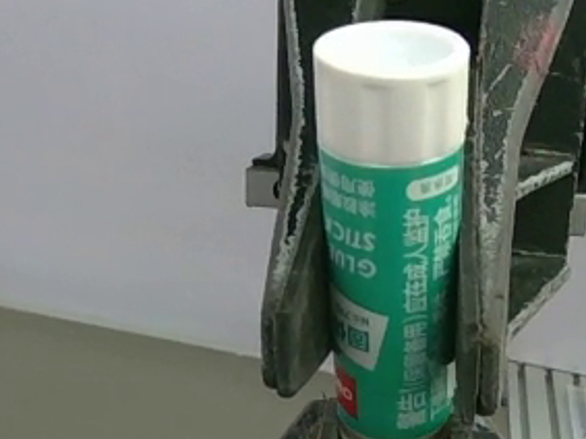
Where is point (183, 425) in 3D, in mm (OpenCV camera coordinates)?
(-94, 179, 699)

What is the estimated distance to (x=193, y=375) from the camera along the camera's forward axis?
0.764 metres

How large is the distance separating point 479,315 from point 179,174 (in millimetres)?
709

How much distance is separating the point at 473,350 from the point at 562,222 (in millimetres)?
72

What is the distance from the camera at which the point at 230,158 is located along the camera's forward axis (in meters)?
0.782

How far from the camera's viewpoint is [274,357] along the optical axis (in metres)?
0.108

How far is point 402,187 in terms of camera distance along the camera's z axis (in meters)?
0.101

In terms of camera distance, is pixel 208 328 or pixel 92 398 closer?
pixel 92 398

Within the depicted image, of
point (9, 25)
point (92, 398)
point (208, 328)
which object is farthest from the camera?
point (208, 328)

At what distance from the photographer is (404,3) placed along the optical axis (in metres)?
0.167

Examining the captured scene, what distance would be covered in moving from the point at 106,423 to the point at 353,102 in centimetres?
64.6

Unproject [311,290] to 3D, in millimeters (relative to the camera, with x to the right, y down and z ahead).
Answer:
(3, 10, 111)

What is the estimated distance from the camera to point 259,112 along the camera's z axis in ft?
2.481

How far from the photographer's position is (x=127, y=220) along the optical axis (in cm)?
83.3

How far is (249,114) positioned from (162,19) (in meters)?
0.108

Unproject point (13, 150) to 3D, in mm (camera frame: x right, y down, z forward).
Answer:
(-267, -64, 828)

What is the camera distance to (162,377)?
0.756 metres

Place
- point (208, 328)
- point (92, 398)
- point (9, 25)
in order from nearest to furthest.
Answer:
point (92, 398), point (9, 25), point (208, 328)

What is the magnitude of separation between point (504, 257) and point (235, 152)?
2.205 ft

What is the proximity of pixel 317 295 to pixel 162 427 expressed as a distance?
619 mm

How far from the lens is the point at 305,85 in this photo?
0.457 feet

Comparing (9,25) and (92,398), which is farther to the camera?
(9,25)
